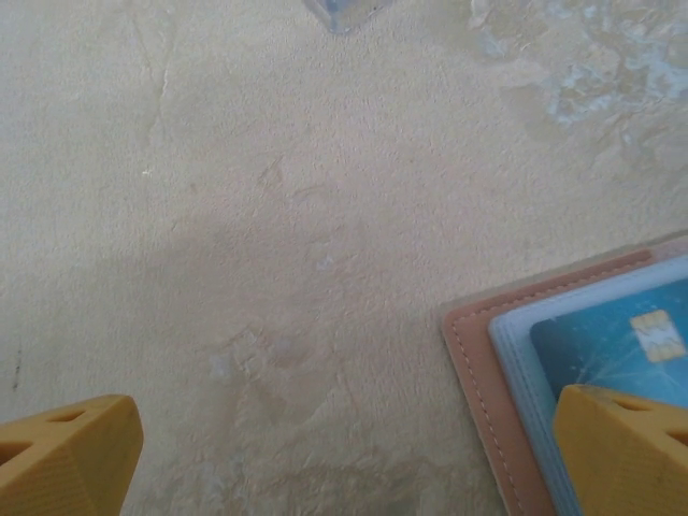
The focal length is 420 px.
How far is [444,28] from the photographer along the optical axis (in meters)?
0.14

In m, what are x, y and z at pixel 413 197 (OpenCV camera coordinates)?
(0.023, -0.018, 0.129)

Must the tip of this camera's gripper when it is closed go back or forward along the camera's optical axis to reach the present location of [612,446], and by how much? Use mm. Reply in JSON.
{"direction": "back", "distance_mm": 18}

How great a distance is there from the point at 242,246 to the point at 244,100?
54 millimetres

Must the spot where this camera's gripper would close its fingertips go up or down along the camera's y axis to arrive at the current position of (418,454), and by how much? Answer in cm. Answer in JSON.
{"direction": "down", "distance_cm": 1.9}

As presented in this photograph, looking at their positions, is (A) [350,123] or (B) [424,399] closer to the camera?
(B) [424,399]

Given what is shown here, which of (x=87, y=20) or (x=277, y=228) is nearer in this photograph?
(x=277, y=228)

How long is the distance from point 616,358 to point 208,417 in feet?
0.36

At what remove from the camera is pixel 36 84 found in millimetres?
169

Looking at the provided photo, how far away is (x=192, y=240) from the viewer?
139mm

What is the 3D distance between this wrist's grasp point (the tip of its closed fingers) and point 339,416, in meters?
0.03

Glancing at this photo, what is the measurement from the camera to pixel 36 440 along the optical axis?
2.80 inches

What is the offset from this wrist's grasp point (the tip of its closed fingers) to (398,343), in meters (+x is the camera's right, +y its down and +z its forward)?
(0.016, -0.009, 0.026)

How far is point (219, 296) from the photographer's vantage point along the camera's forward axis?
13.3cm

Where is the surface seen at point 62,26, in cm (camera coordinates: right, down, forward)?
(-11.6, -9.6, 17.4)

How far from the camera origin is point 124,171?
0.15 m

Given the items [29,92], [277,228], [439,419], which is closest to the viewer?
[439,419]

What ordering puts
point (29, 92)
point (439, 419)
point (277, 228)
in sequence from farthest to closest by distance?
point (29, 92) > point (277, 228) > point (439, 419)

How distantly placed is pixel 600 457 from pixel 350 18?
148mm

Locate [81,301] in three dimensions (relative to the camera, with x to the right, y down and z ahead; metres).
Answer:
(-0.088, 0.016, 0.141)

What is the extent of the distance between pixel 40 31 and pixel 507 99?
19.1cm

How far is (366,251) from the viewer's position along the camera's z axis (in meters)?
0.13

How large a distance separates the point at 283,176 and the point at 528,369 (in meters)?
0.09

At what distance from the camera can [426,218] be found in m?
0.13

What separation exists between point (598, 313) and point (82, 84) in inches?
7.68

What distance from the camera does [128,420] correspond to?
0.299 ft
